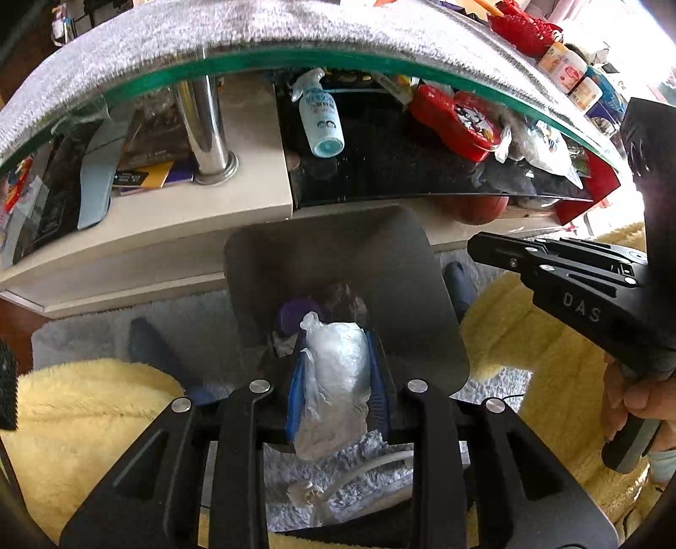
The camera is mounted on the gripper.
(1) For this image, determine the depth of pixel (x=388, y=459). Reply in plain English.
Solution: Pixel (x=388, y=459) sits about 12.4 inches away.
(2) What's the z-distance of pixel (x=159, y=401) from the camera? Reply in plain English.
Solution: It's 6.9 inches away.
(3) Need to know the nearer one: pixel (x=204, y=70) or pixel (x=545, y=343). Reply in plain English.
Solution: Pixel (x=204, y=70) is closer to the camera.
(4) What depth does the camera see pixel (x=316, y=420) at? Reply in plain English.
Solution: 3.6 inches, roughly.
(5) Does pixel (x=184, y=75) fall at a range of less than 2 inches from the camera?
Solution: No.
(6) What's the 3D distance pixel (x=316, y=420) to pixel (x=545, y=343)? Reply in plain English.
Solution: Roughly 11.3 inches in a straight line.
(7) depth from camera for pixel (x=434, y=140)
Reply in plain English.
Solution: Close to 13.2 inches.
